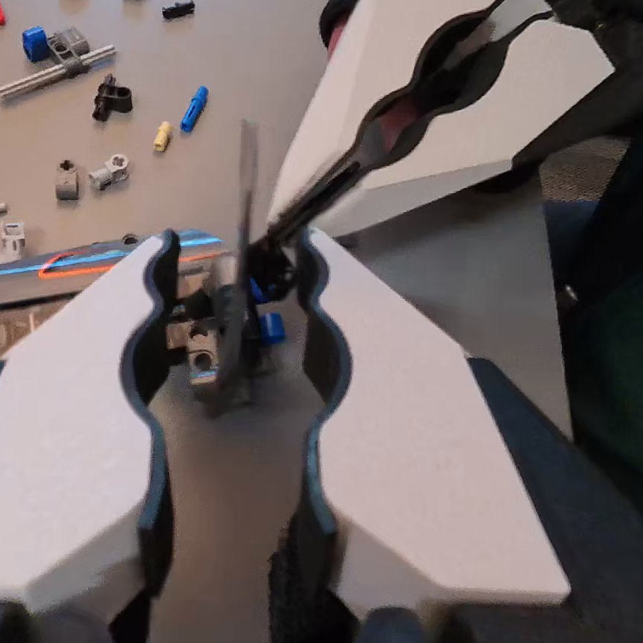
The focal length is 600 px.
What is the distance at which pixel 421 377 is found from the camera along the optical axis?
9.3cm

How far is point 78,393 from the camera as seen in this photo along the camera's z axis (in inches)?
3.28

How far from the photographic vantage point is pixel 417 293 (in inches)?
9.58

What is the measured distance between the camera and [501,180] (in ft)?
0.909

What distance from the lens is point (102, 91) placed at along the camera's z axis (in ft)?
0.784

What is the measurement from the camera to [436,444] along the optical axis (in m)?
0.083

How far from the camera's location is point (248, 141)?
23.2 centimetres

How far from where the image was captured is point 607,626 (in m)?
0.065
